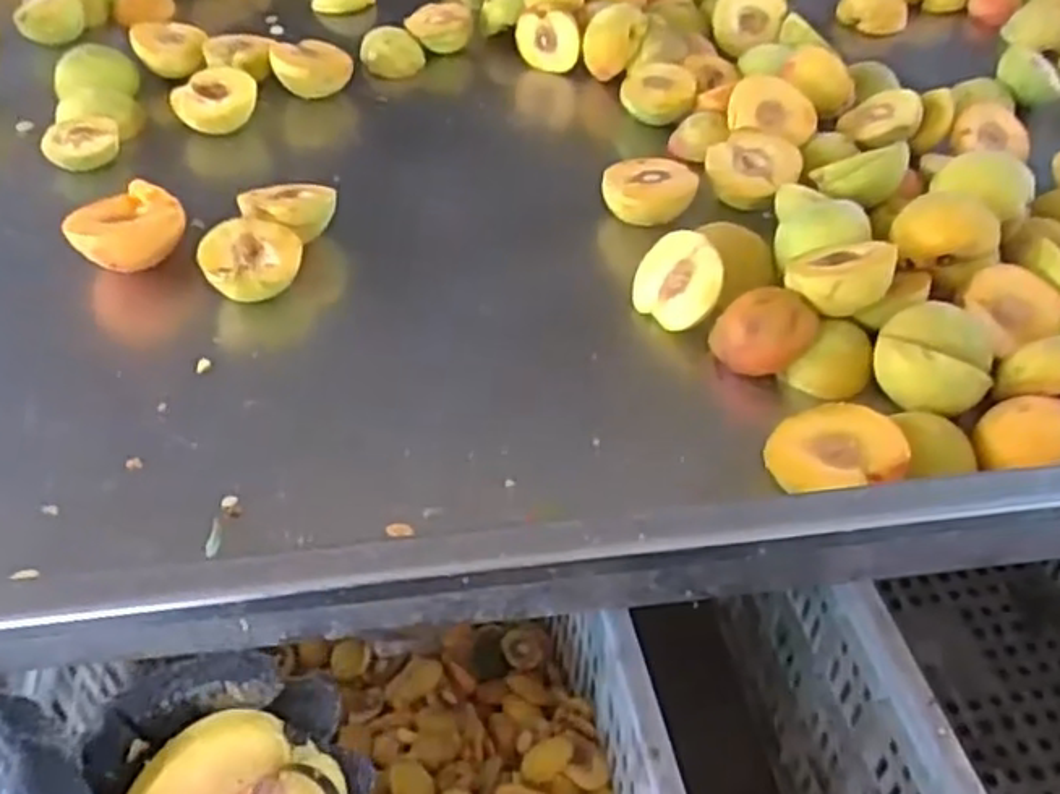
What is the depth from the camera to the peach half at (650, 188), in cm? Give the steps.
Opposite edges: (600, 190), (698, 190)
Actual size parallel to the image plane ~ 6.8 cm
Size in the image = 698 - 600 = 98 px
Focal length ~ 920 px
Distance from the camera = focal length * actual size / size in the image = 920 * 6.8 / 98 = 63.8 cm
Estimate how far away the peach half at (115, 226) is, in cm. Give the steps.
Opposite edges: (81, 255), (181, 203)
Actual size parallel to the image plane ~ 7.3 cm
Size in the image = sqrt((181 - 81)**2 + (255 - 203)**2) = 113 px
Distance from the camera = focal length * actual size / size in the image = 920 * 7.3 / 113 = 59.4 cm
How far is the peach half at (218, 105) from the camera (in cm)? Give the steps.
Opposite edges: (168, 99), (257, 99)
Actual size parallel to the image plane ~ 6.9 cm
Size in the image = 257 - 168 = 89 px
Distance from the camera = focal length * actual size / size in the image = 920 * 6.9 / 89 = 71.3 cm
